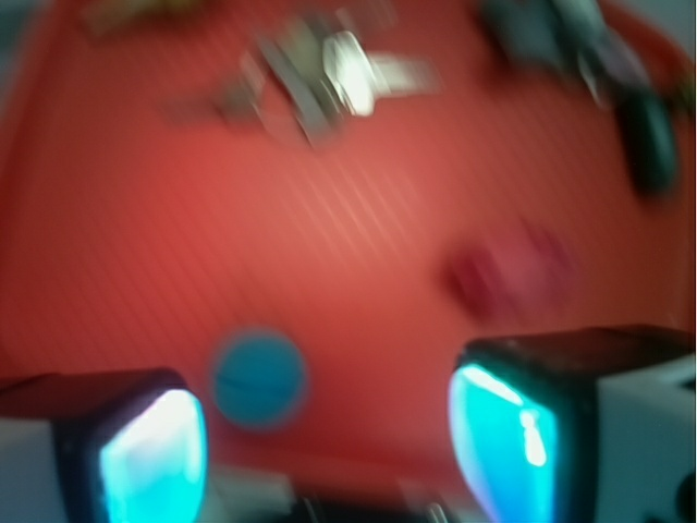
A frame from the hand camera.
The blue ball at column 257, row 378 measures two inches across.
